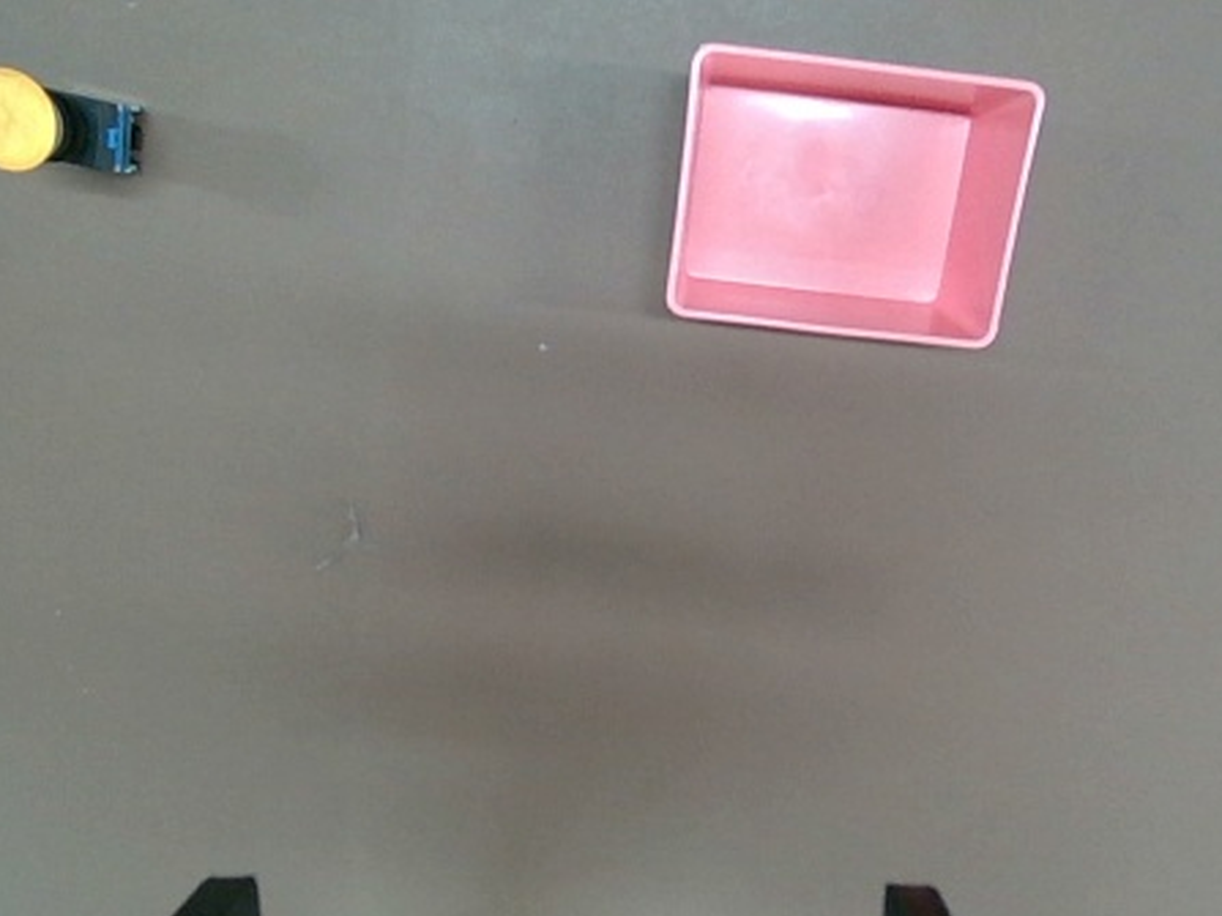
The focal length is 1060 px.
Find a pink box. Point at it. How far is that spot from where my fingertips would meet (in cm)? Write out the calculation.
Where the fingertips would meet: at (582, 911), depth ≈ 16.4 cm
Pink box: at (857, 195), depth ≈ 50.4 cm
Ahead = object depth − fingertip depth = 50.4 − 16.4 = 34.0 cm
Right of the fingertips ≈ 10.9 cm
Down from the fingertips ≈ -21.8 cm
Distance = √(ahead² + right² + down²) = √(34.0² + 10.9² + (-21.8)²) = 41.8 cm
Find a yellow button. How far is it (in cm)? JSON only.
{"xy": [17, 118], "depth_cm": 41.6}
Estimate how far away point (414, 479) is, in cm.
55.1
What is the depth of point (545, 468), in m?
0.550
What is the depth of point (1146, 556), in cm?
57.0
